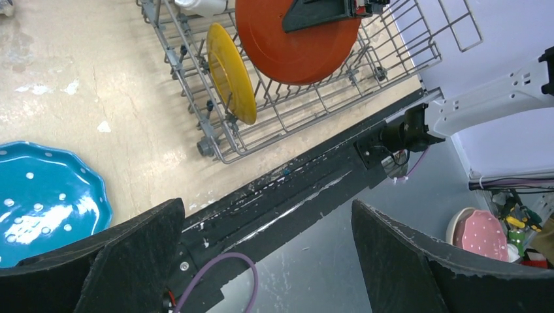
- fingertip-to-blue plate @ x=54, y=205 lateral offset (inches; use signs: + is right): -12
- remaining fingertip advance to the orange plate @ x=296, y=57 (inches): 9
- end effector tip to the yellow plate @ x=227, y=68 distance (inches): 10
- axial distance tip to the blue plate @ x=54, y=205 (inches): 5
